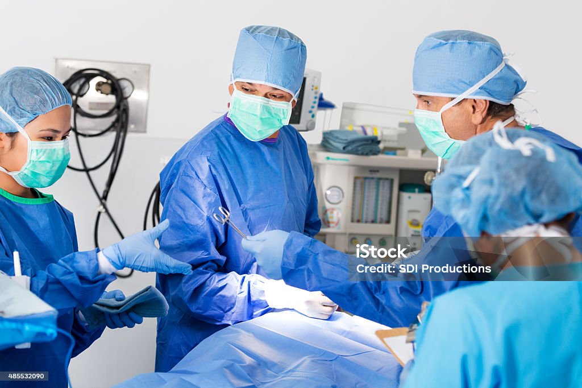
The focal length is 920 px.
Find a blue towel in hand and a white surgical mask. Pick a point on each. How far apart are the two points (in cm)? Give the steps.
Blue towel in hand: at (131, 303), depth ≈ 244.5 cm
White surgical mask: at (437, 127), depth ≈ 255.5 cm
Difference in the image plane ≈ 96.1 cm
Depth difference = 255.5 - 244.5 = 11.0 cm
Straight-line distance = sqrt(difference in the image plane^2 + depth difference^2) = sqrt(96.1^2 + 11.0^2) = 96.7 cm
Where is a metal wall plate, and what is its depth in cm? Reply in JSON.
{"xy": [107, 101], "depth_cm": 390.8}
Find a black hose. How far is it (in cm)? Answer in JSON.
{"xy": [117, 142], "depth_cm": 392.8}
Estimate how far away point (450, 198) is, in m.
1.828
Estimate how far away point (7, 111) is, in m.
2.362
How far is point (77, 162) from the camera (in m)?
3.924
